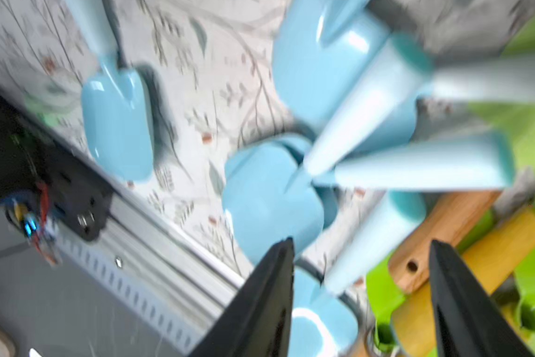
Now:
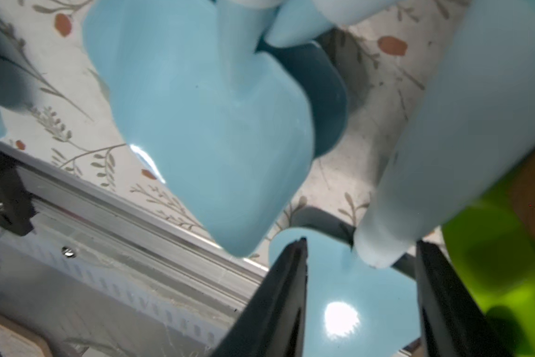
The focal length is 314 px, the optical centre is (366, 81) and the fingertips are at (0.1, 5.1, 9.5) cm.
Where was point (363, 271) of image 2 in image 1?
[324, 299]
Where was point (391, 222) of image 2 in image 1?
[345, 269]
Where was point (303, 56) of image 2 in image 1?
[324, 191]
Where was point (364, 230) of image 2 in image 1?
[330, 274]
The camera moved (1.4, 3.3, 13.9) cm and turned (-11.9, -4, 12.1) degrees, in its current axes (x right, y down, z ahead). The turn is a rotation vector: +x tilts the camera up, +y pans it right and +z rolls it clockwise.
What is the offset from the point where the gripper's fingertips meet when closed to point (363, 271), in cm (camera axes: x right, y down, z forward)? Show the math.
Same point in image 1: (324, 299)
Lens distortion: small, but non-square pixels can throw off triangulation
Estimated depth ≈ 12.8 cm
Right of the camera ≈ -0.1 cm
Down from the camera ≈ 7.2 cm
Offset = (right, down, depth) − fingertips = (-0.1, 7.2, 12.8) − (0.1, 5.1, 9.5) = (-0.2, 2.1, 3.3) cm
Between the fingers? no
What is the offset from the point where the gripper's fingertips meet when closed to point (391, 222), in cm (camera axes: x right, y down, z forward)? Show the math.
Same point in image 1: (345, 269)
Lens distortion: small, but non-square pixels can throw off triangulation
Estimated depth ≈ 9.0 cm
Right of the camera ≈ 0.7 cm
Down from the camera ≈ 3.8 cm
Offset = (right, down, depth) − fingertips = (0.7, 3.8, 9.0) − (0.1, 5.1, 9.5) = (0.6, -1.3, -0.5) cm
Between the fingers? maybe
